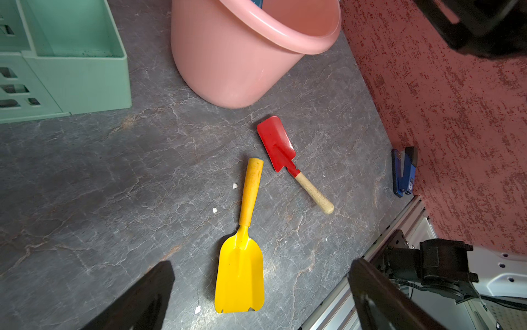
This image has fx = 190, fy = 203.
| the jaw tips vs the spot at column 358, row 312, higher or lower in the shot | higher |
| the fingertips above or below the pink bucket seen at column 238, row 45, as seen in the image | below |
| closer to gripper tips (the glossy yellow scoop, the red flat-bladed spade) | the glossy yellow scoop |
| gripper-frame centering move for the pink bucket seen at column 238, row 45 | 2 cm to the left and 10 cm up |
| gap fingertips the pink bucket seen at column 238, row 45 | 20 cm |
